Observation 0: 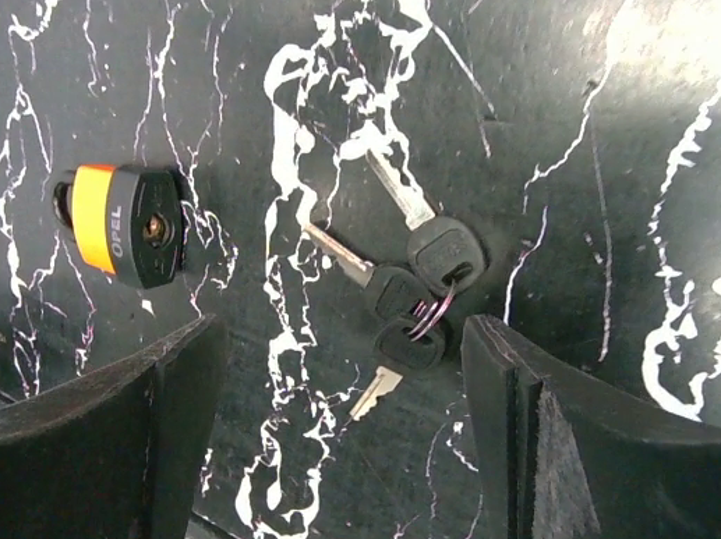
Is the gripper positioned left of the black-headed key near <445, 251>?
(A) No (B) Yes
B
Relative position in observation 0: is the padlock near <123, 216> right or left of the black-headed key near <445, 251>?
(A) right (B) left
B
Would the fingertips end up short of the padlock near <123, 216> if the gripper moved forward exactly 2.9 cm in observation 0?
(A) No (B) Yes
B
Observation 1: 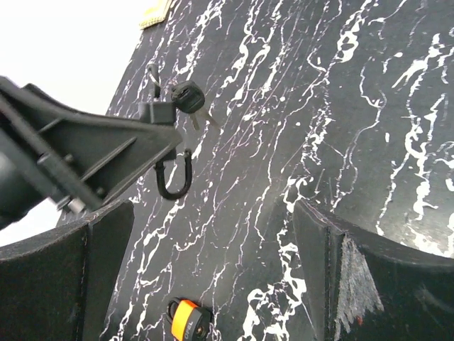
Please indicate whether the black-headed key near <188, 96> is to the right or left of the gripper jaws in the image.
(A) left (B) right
A
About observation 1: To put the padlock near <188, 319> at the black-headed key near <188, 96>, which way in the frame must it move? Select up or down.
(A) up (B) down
A
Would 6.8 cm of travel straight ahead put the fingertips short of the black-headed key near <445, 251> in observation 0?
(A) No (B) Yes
A
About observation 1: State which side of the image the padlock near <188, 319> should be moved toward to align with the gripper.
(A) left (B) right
B
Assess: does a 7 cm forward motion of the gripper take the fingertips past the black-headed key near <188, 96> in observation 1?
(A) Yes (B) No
B
